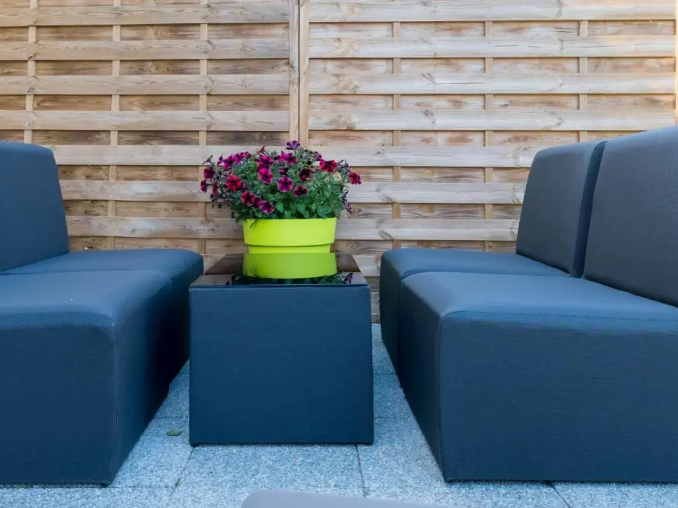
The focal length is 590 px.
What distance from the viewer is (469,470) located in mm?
1417

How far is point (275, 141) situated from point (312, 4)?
2.35ft

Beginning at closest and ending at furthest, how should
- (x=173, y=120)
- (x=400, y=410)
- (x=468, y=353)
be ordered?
(x=468, y=353) → (x=400, y=410) → (x=173, y=120)

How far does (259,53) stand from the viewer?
294 cm

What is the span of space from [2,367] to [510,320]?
1.18m

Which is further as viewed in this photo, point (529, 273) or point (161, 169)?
point (161, 169)

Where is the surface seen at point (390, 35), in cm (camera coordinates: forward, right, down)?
(297, 25, -110)

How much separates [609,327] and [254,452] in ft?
3.04

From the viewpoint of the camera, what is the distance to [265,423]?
1.60 m

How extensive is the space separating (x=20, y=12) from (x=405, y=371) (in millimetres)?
2666

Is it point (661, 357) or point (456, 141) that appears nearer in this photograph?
point (661, 357)

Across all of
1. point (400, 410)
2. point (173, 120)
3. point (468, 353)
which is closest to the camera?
point (468, 353)

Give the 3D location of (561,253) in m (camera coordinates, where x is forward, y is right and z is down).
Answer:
(2.21, 0.79, 0.00)

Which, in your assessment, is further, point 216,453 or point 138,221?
point 138,221

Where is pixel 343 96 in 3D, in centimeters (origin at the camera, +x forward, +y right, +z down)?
(297, 2, -80)

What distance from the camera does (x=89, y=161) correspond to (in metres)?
2.90

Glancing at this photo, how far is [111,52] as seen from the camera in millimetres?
2905

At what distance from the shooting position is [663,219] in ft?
5.11

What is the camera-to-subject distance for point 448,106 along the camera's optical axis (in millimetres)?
2984

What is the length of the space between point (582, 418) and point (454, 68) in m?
2.03

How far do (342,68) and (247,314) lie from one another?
1792 mm

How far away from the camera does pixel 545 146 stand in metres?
2.99

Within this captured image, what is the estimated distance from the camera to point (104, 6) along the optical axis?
2.91m
